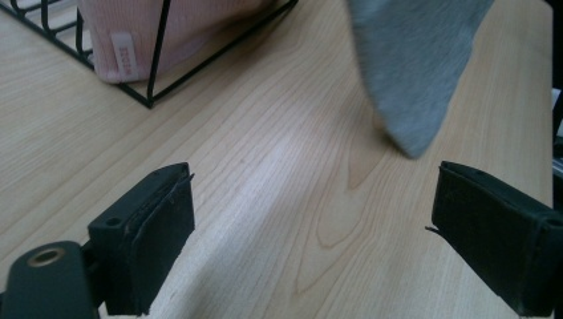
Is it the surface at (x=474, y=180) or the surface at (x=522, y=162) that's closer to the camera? the surface at (x=474, y=180)
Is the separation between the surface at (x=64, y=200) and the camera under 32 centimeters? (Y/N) Y
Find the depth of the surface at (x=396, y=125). 18.2 centimeters
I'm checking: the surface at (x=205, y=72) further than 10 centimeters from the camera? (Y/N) Y
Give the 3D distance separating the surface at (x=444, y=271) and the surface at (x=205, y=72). 20.1 centimeters
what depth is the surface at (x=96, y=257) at 6.2 centimeters
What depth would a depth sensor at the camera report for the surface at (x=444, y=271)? 16.0 centimeters
